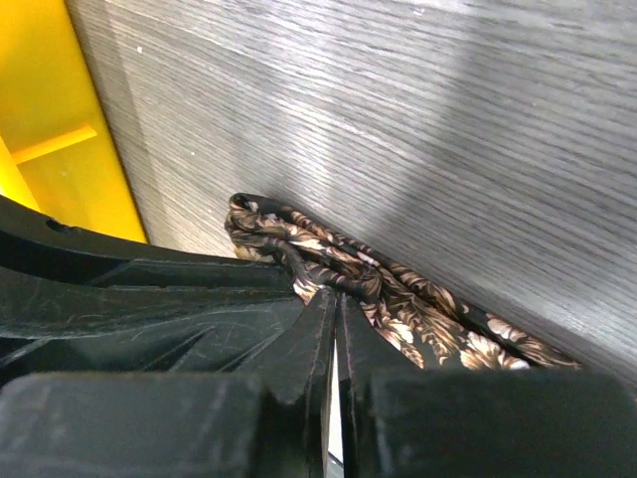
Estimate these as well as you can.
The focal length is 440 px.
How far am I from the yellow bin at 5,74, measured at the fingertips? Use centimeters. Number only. 17.0
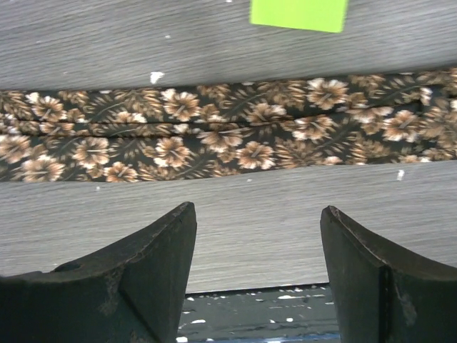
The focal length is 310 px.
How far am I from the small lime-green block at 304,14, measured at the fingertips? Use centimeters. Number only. 10.7
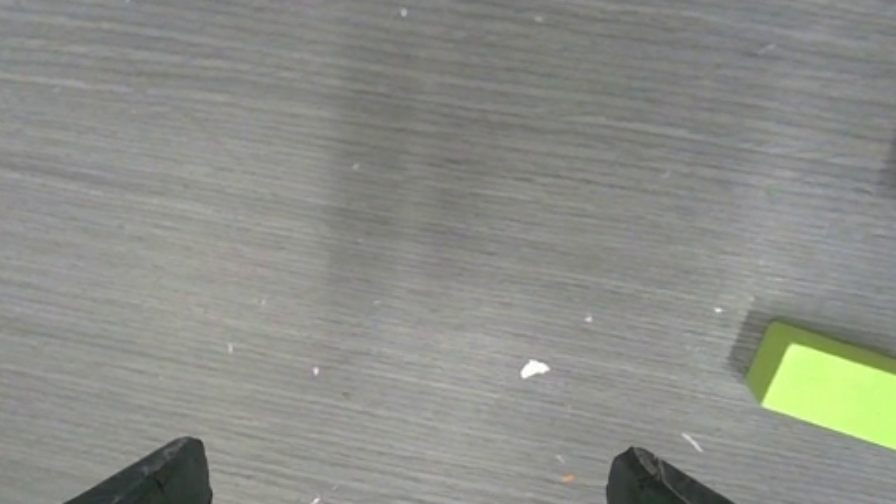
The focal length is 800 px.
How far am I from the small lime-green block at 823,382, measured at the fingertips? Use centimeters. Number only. 17.2
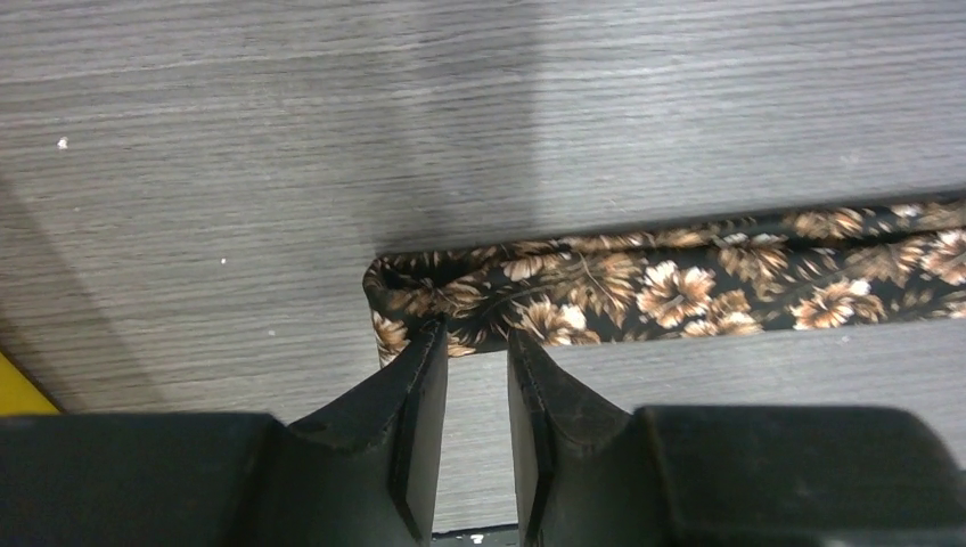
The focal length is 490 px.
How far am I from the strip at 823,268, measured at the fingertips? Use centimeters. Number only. 11.1
